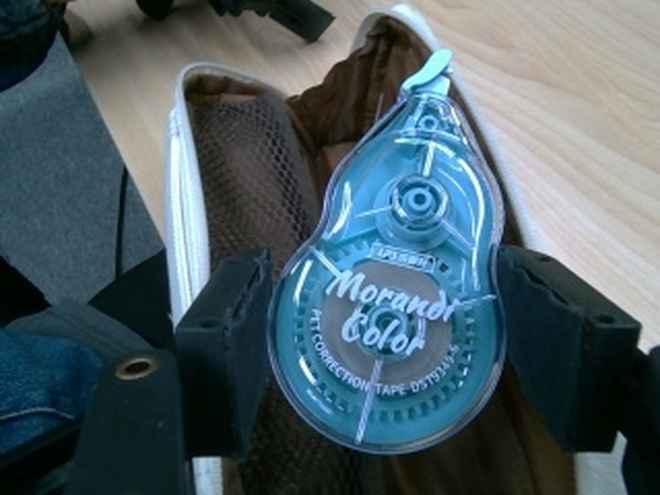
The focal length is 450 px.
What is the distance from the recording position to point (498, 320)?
0.088m

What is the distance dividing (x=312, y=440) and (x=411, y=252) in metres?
0.081

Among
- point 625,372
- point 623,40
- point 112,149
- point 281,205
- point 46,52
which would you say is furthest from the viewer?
point 112,149

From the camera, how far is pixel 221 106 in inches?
8.20

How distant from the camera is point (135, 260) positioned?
1.029 m

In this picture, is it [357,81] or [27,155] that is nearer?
[357,81]

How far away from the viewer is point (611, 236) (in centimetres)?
22.5

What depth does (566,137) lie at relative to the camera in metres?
0.254

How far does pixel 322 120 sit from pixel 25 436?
0.647 ft

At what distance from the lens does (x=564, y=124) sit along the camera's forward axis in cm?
25.8

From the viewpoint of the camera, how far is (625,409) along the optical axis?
0.066m

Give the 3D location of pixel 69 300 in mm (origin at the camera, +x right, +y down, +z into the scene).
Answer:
(-186, 38, 325)

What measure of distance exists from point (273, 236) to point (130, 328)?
179mm

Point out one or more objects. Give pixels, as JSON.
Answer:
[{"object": "teal correction tape dispenser", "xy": [394, 279]}]

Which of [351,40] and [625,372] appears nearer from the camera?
[625,372]

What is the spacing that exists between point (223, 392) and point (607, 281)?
21.1 centimetres

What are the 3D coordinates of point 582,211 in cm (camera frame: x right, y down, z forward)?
(13.4, -1.9, 23.3)

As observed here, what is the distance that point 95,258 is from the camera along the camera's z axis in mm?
1039
